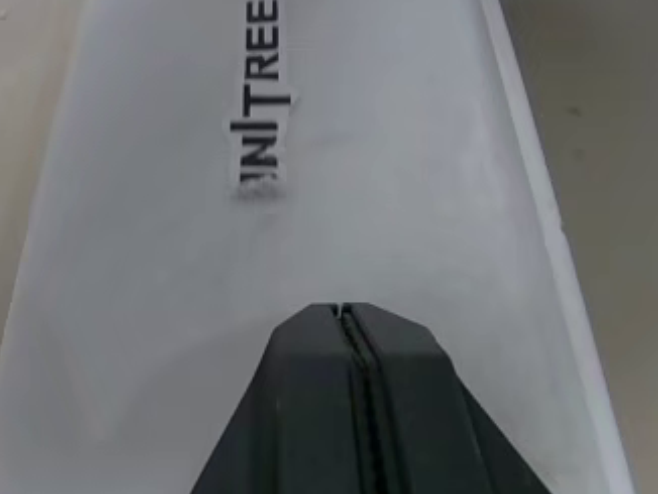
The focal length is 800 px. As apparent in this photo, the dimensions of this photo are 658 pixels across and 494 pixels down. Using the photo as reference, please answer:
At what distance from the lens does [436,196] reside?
0.115m

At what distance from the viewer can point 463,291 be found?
0.341ft

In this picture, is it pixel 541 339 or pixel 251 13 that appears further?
pixel 251 13

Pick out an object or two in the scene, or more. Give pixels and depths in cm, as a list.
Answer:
- UNITREE lettering [257, 128]: 12.7 cm

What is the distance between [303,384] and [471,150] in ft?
0.194

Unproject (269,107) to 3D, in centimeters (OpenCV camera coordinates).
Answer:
(-1.0, -2.2, 12.9)

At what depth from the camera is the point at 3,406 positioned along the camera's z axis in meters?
0.106

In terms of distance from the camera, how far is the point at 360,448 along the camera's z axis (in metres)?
0.066

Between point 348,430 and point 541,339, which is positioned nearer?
point 348,430

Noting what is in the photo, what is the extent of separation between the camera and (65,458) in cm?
9.9

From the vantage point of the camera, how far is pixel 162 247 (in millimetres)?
116

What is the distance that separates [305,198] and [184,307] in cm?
2.4

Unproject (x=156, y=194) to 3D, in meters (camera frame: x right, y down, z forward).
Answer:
(-0.026, -0.008, 0.121)

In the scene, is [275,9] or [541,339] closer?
[541,339]

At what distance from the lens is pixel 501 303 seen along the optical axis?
0.334ft

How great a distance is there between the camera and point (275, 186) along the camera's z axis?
0.119 metres

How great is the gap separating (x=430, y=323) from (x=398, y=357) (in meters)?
0.027

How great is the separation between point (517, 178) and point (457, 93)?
0.018 m
